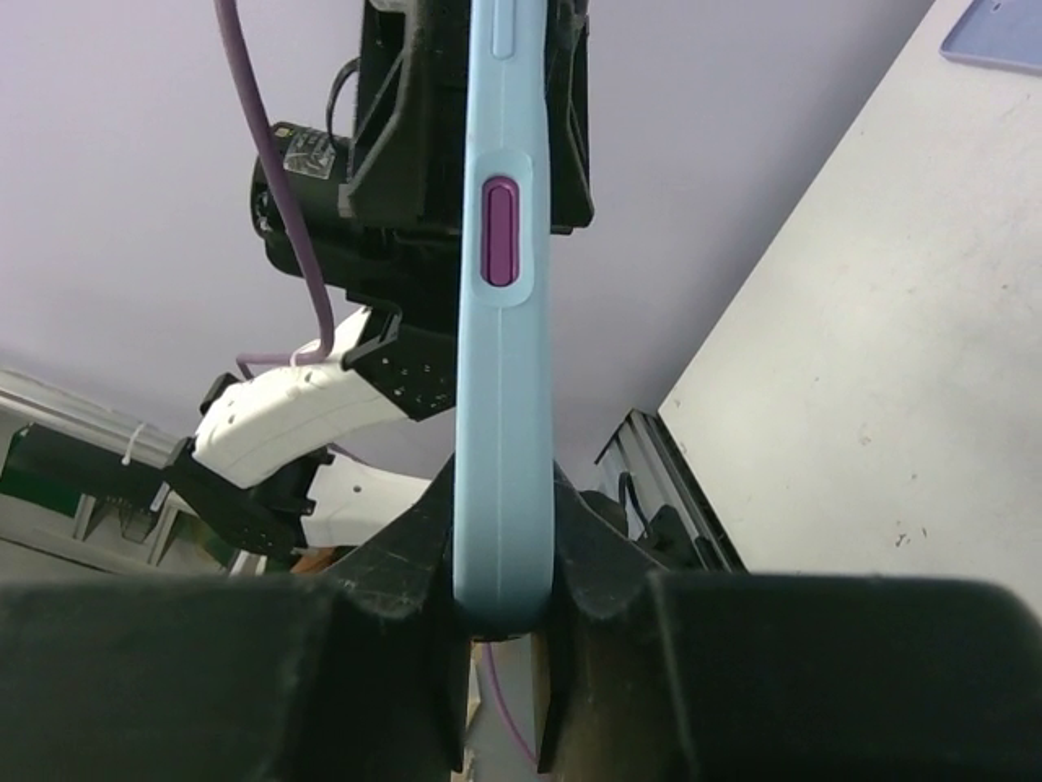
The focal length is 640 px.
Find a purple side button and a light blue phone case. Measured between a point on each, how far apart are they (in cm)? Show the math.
Purple side button: at (502, 228), depth ≈ 9.3 cm
Light blue phone case: at (499, 375), depth ≈ 8.7 cm
Difference in the image plane ≈ 2.1 cm
Depth difference = 9.3 - 8.7 = 0.6 cm
Distance = √(difference in the image plane² + depth difference²) = √(2.1² + 0.6²) = 2.2 cm
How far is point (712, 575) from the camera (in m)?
0.03
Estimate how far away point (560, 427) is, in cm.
82.5
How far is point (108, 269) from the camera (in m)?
0.68
